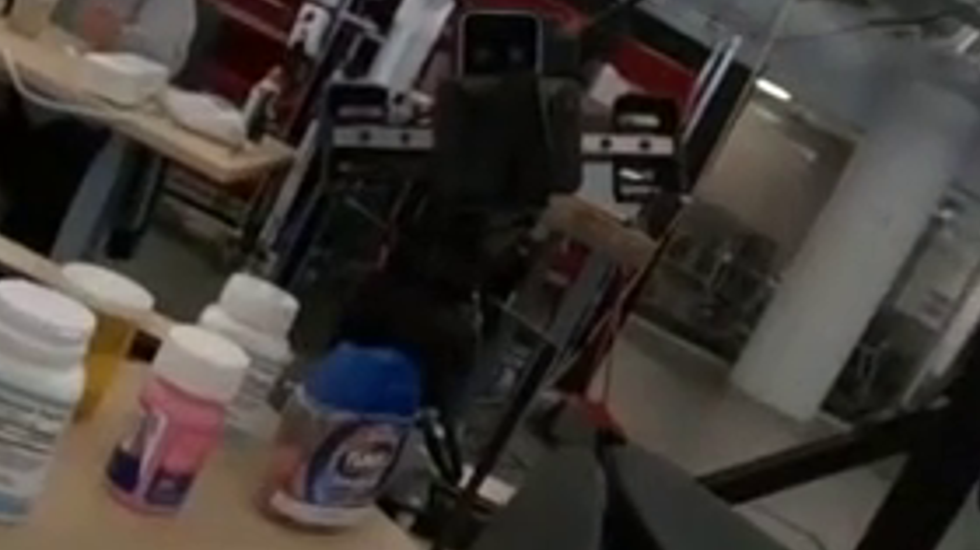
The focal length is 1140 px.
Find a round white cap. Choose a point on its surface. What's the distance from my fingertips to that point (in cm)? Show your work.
Where the fingertips would meet: at (617, 511), depth ≈ 11.0 cm
Round white cap: at (204, 366), depth ≈ 48.9 cm
Ahead = object depth - fingertip depth = 48.9 - 11.0 = 37.9 cm
Right of the fingertips ≈ -14.2 cm
Down from the fingertips ≈ 0.4 cm
Distance = √(ahead² + right² + down²) = √(37.9² + (-14.2)² + 0.4²) = 40.5 cm
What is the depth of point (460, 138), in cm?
55.1
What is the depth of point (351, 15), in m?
2.454
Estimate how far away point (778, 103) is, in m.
4.566
